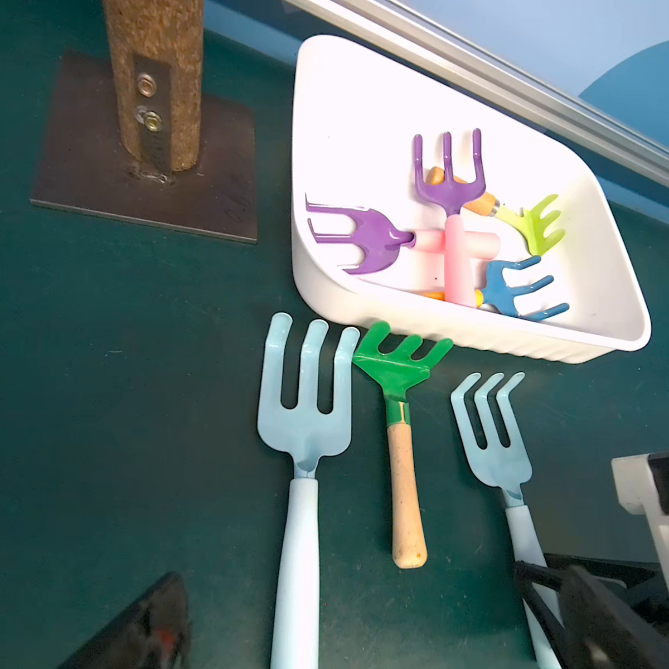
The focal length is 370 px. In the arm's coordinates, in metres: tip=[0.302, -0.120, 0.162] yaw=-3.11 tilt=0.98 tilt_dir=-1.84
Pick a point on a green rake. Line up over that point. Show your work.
Green rake: at (398, 370)
Where the gripper would land: (270, 554)
Gap right in the picture: about 0.085 m
Gap up in the picture: about 0.121 m
Picture right, in the arm's axes = (cos(yaw), sin(yaw)) = (cos(-3.11), sin(-3.11)) = (-1.000, -0.032)
Picture up, in the arm's axes = (-sin(yaw), cos(yaw)) = (0.032, -1.000)
Move = gap right * picture right + gap up * picture up = 0.085 * (-1.000, -0.032) + 0.121 * (0.032, -1.000) = (-0.081, -0.124) m
Target = tip + move = (0.302, -0.120) + (-0.081, -0.124) = (0.221, -0.244) m
Distance to move = sqrt((-0.081)^2 + (-0.124)^2) = 0.148 m
Lined up before the move (within 0.02 m)? 0.148 >= 0.02, so no
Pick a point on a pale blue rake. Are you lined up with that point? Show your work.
Pale blue rake: at (303, 416)
Where the gripper would land: (270, 554)
Gap right in the picture: about 0.011 m
Gap up in the picture: about 0.078 m
Picture right, in the arm's axes = (cos(yaw), sin(yaw)) = (cos(-3.11), sin(-3.11)) = (-1.000, -0.032)
Picture up, in the arm's axes = (-sin(yaw), cos(yaw)) = (0.032, -1.000)
Move = gap right * picture right + gap up * picture up = 0.011 * (-1.000, -0.032) + 0.078 * (0.032, -1.000) = (-0.009, -0.078) m
Target = tip + move = (0.302, -0.120) + (-0.009, -0.078) = (0.293, -0.198) m
Distance to move = sqrt((-0.009)^2 + (-0.078)^2) = 0.079 m
Lined up (within 0.02 m)? 0.079 >= 0.02, so no
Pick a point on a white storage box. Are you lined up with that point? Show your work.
White storage box: at (512, 342)
Where the gripper would land: (270, 554)
Gap right in the picture: about 0.182 m
Gap up in the picture: about 0.152 m
Picture right, in the arm's axes = (cos(yaw), sin(yaw)) = (cos(-3.11), sin(-3.11)) = (-1.000, -0.032)
Picture up, in the arm's axes = (-sin(yaw), cos(yaw)) = (0.032, -1.000)
Move = gap right * picture right + gap up * picture up = 0.182 * (-1.000, -0.032) + 0.152 * (0.032, -1.000) = (-0.177, -0.158) m
Target = tip + move = (0.302, -0.120) + (-0.177, -0.158) = (0.125, -0.278) m
Distance to move = sqrt((-0.177)^2 + (-0.158)^2) = 0.237 m
Lined up (within 0.02 m)? 0.237 >= 0.02, so no
